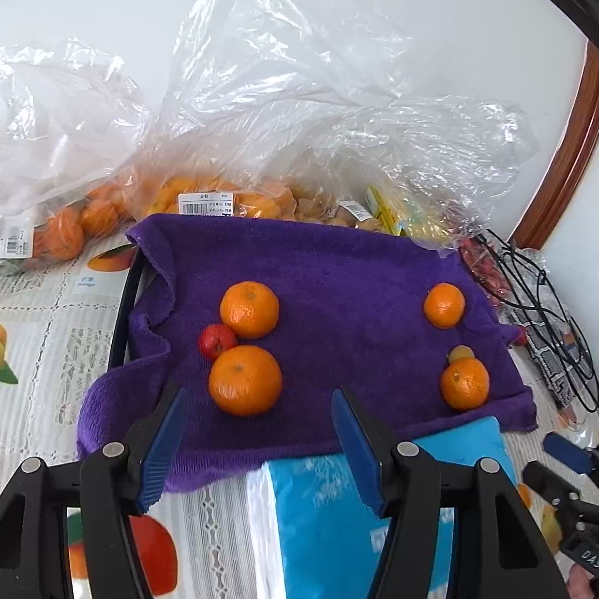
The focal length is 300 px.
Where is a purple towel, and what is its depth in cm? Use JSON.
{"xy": [352, 325], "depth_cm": 24.1}
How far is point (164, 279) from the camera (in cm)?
22.4
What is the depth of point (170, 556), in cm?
11.7
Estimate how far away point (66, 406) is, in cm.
15.9
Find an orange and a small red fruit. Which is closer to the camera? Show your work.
Orange: at (245, 377), depth ≈ 16.3 cm
Small red fruit: at (217, 338), depth ≈ 18.6 cm
Depths: 16.3 < 18.6
Closer to the camera: orange
